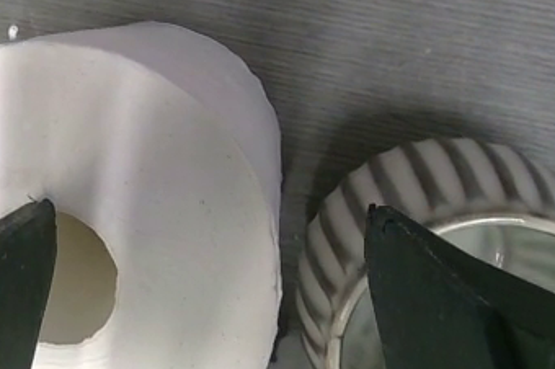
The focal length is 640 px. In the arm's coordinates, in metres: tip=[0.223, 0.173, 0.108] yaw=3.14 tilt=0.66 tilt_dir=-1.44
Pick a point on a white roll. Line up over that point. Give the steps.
White roll: pixel (139, 124)
Going straight down, the gripper lands at: (204, 216)
Gap right in the picture ≈ -0.014 m
Gap up in the picture ≈ 0.022 m
Picture right, in the arm's axes = (cos(yaw), sin(yaw)) = (cos(3.14), sin(3.14)) = (-1.000, 0.002)
Picture up, in the arm's axes = (-sin(yaw), cos(yaw)) = (-0.002, -1.000)
Move = gap right * picture right + gap up * picture up = -0.014 * (-1.000, 0.002) + 0.022 * (-0.002, -1.000) = (0.014, -0.022) m
New position = tip + move = (0.223, 0.173) + (0.014, -0.022) = (0.237, 0.151) m
Distance to move = sqrt(0.014^2 + (-0.022)^2) = 0.026 m
Lined up before moving (within 0.02 m)? 0.026 >= 0.02, so no
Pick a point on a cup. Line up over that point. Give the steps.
Cup: pixel (501, 206)
Going straight down, the gripper lands at: (204, 216)
Gap right in the picture ≈ 0.075 m
Gap up in the picture ≈ -0.003 m
Picture right, in the arm's axes = (cos(yaw), sin(yaw)) = (cos(3.14), sin(3.14)) = (-1.000, 0.002)
Picture up, in the arm's axes = (-sin(yaw), cos(yaw)) = (-0.002, -1.000)
Move = gap right * picture right + gap up * picture up = 0.075 * (-1.000, 0.002) + (-0.003) * (-0.002, -1.000) = (-0.075, 0.003) m
New position = tip + move = (0.223, 0.173) + (-0.075, 0.003) = (0.148, 0.176) m
Distance to move = sqrt((-0.075)^2 + 0.003^2) = 0.075 m
Lined up before moving (within 0.02 m)? 0.075 >= 0.02, so no
